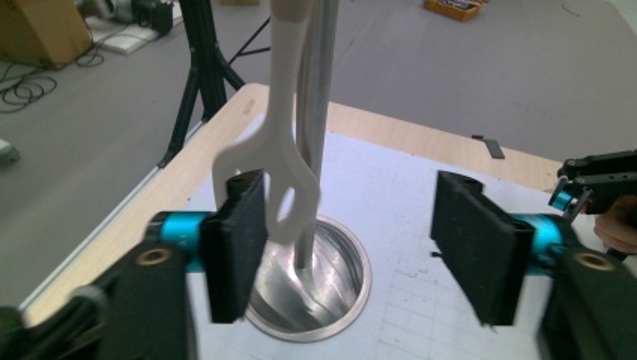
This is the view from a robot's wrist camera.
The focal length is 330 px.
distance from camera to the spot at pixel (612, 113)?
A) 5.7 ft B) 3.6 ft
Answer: A
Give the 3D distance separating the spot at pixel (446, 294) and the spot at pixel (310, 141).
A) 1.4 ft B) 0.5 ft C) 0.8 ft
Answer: C
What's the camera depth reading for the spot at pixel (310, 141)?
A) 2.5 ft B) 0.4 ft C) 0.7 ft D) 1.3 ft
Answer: C
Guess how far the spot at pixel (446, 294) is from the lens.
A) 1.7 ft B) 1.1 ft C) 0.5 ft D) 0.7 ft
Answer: B
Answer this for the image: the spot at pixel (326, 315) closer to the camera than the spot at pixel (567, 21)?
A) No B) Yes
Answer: B
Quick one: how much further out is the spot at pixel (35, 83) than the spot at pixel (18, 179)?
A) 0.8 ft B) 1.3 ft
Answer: B
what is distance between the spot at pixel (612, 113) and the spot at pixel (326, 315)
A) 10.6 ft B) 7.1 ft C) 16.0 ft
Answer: B
